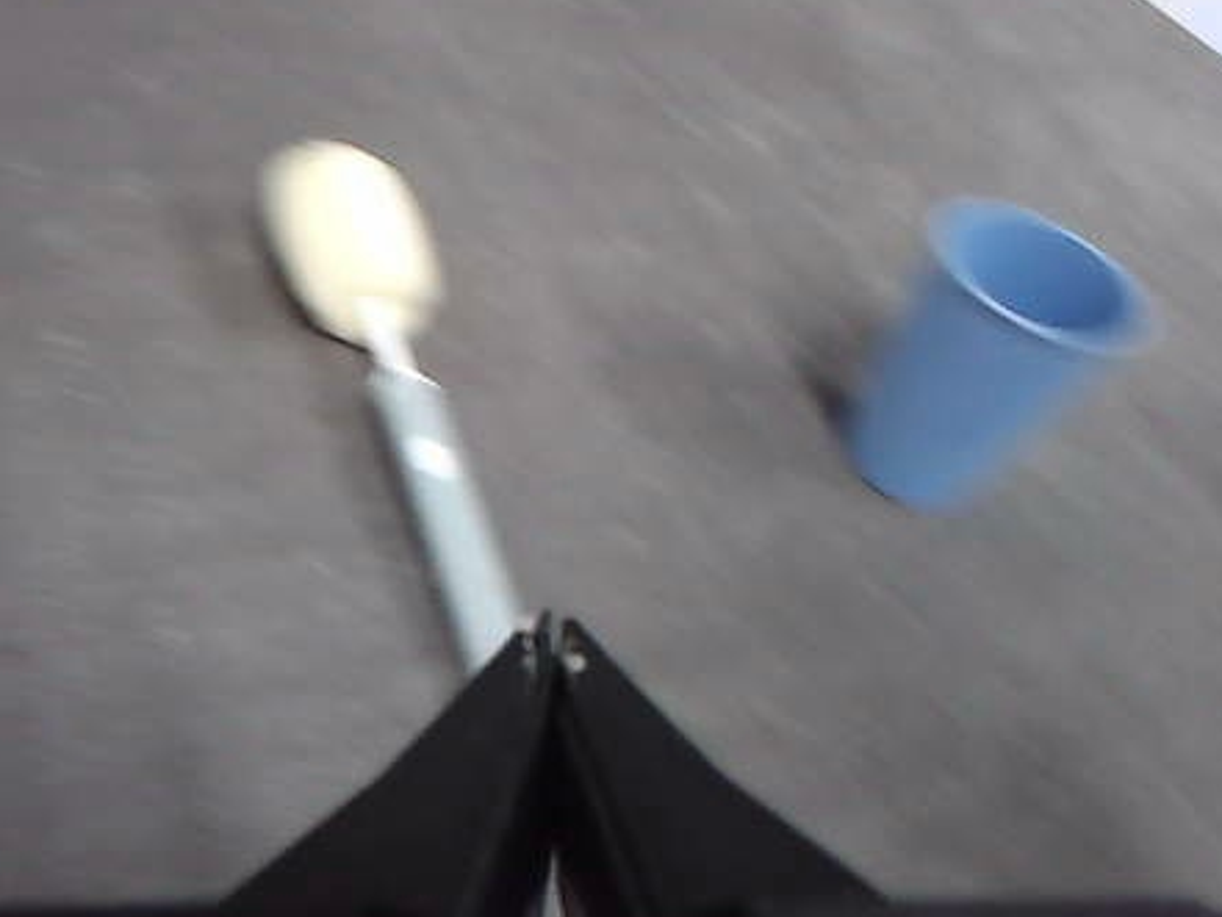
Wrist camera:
### Which side of the handle, right or left in the camera view, faces away from the cup?
left

### For a grab at the centre of this view, which way should the robot correct to get the cup, right or left?
right

### After turning the picture upside down, would the handle end up nearer the top edge than the cup?
yes

